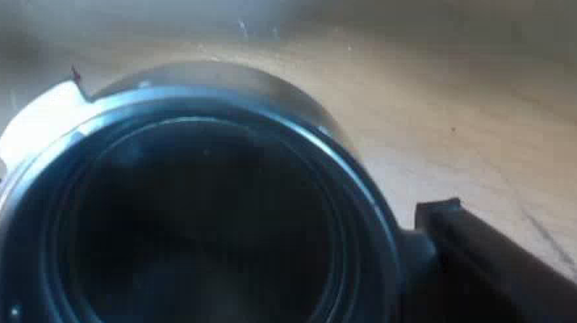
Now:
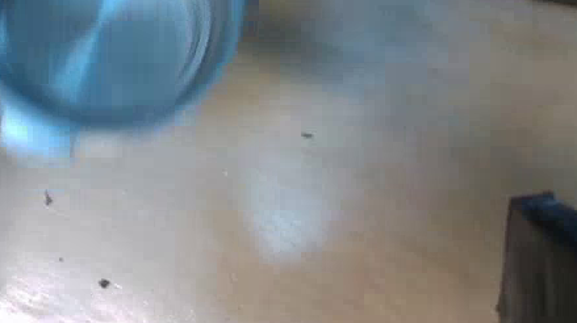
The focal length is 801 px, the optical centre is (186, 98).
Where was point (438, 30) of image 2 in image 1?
out of view
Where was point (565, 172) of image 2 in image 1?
out of view
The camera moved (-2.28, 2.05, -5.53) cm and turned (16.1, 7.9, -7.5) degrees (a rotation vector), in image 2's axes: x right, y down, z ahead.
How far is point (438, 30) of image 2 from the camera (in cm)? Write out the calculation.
Match in image 1: out of view, so can't triangulate
Estimated depth ~ 28.8 cm
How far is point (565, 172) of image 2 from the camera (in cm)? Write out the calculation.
Match in image 1: out of view, so can't triangulate
Estimated depth ~ 27.5 cm
